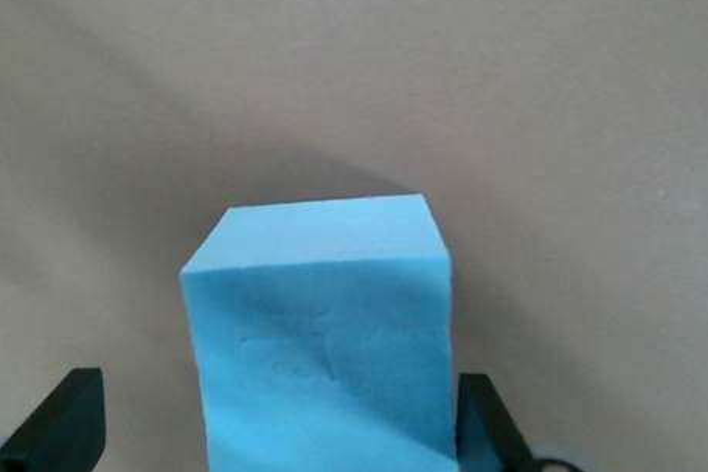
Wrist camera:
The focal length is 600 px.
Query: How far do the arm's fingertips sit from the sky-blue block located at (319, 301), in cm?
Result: roughly 4.2cm
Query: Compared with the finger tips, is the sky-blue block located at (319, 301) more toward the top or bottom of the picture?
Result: top
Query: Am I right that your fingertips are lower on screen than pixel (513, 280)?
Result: yes
